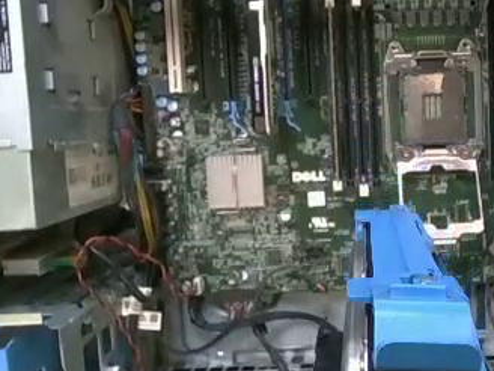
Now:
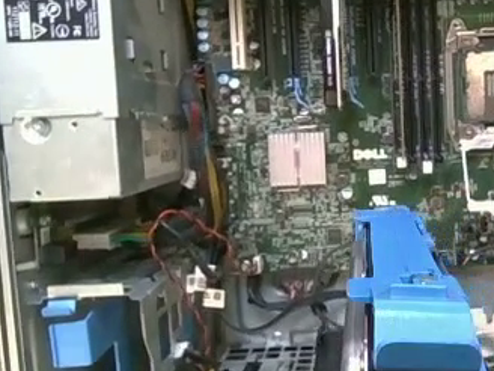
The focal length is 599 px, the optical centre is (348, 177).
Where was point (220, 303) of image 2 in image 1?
[157, 326]
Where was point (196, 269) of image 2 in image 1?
[129, 293]
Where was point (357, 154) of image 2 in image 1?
[296, 176]
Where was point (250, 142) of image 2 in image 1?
[190, 164]
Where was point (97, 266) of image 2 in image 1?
[23, 292]
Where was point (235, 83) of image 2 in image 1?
[174, 106]
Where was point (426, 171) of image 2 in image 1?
[363, 193]
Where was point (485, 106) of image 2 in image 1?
[424, 128]
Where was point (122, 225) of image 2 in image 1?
[58, 248]
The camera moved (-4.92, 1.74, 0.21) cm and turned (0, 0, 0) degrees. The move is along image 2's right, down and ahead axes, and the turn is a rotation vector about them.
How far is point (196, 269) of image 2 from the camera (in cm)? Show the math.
Same point in image 1: (129, 293)
Lens distortion: small
With the camera's turn undone = (129, 293) rotated by (0, 0, 0) degrees = (129, 293)
Parallax in x = 129 - 196 = -67 px
Pixels from centre = 129 - 348 = -219 px
Depth = (focal length × move right - pixels from centre × move ahead) / parallax = (599 × (-4.92) - (-219) × 0.21) / (-67) = (-2947.08 - (-45.99)) / (-67) = -2901.09 / (-67) = 43.3 cm
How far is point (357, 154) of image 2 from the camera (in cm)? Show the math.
Same point in image 1: (296, 176)
Lens distortion: small
With the camera's turn undone = (296, 176) rotated by (0, 0, 0) degrees = (296, 176)
Parallax in x = 296 - 357 = -61 px
Pixels from centre = 296 - 348 = -52 px
Depth = (focal length × move right - pixels from centre × move ahead) / parallax = (599 × (-4.92) - (-52) × 0.21) / (-61) = (-2947.08 - (-10.92)) / (-61) = -2936.16 / (-61) = 48.1 cm
